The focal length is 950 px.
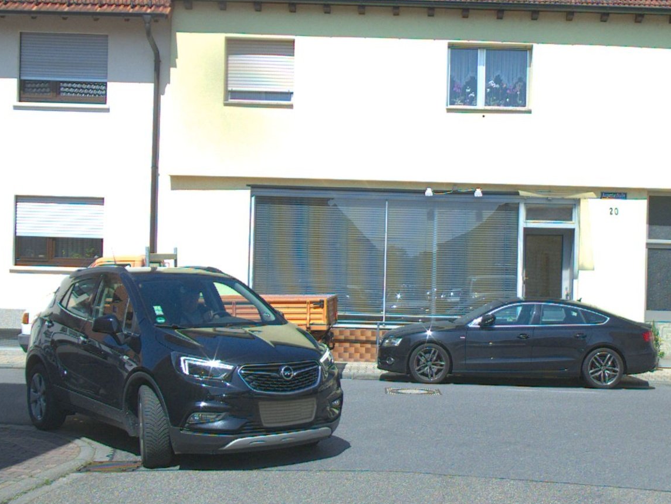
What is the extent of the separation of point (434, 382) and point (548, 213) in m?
8.21

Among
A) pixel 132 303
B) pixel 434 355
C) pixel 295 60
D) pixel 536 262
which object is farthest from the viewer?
pixel 536 262

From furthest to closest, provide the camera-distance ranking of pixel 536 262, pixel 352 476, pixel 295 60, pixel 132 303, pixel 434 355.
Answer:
pixel 536 262 > pixel 295 60 > pixel 434 355 > pixel 132 303 > pixel 352 476

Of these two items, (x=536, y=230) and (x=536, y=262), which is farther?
(x=536, y=262)

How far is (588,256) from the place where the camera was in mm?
17868

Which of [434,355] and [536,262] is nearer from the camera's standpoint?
[434,355]

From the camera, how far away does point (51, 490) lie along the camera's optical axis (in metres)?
7.11

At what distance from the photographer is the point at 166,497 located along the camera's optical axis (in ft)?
22.1

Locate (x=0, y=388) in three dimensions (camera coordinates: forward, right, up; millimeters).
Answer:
(13288, -4581, -1784)

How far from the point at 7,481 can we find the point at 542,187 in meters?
12.8

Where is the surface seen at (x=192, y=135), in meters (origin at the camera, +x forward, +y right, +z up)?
(18.32, -2.72, 2.11)

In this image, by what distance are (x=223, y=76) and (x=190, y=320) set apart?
965 cm

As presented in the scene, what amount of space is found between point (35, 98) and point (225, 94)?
375 centimetres

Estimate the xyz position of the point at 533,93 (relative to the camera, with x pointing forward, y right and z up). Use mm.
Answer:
(17953, 3779, 2878)

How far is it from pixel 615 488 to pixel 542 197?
1116cm

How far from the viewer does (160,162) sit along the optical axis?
18.5 metres

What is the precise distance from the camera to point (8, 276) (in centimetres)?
1863

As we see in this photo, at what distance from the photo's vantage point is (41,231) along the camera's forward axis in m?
18.8

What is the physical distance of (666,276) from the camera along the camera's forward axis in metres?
18.0

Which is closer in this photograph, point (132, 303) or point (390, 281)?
point (132, 303)

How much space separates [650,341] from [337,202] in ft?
21.4

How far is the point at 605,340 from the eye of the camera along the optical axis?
14.9m

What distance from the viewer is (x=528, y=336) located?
49.3 feet
